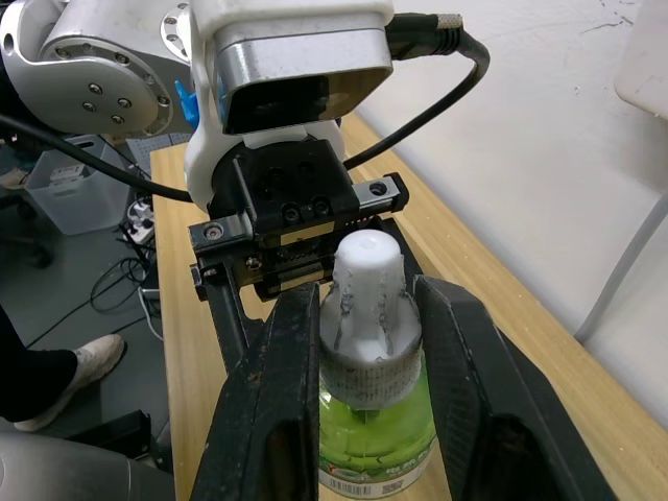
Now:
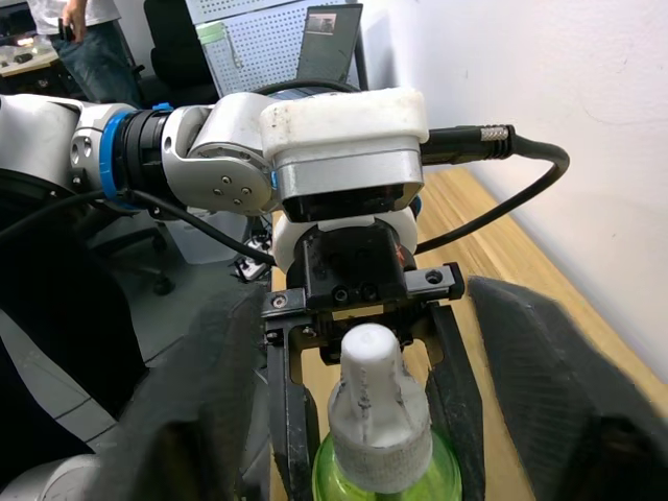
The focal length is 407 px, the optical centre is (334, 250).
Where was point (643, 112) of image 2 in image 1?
[489, 26]
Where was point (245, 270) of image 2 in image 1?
[134, 235]
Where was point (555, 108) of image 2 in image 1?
hidden
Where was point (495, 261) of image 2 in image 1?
hidden
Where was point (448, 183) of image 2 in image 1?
hidden
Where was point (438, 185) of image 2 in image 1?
hidden
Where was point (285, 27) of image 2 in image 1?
out of view
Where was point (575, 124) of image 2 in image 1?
hidden
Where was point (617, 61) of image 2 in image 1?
out of view
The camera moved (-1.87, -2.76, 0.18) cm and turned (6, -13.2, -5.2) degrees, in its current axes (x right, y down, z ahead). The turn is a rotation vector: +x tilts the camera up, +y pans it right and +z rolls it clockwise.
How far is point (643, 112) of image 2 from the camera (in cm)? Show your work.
In image 1: (489, 26)
Lens distortion: too large to triangulate
Estimated depth ≈ 28.1 cm
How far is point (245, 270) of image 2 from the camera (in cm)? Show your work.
In image 1: (134, 235)
Lens distortion: small
Corrected for the turn = (134, 235) rotated by (-6, 13.2, 5.2) degrees = (240, 265)
Shift in x = 240 − 245 = -5 px, too small to triangulate
Estimated depth ≈ 134.6 cm
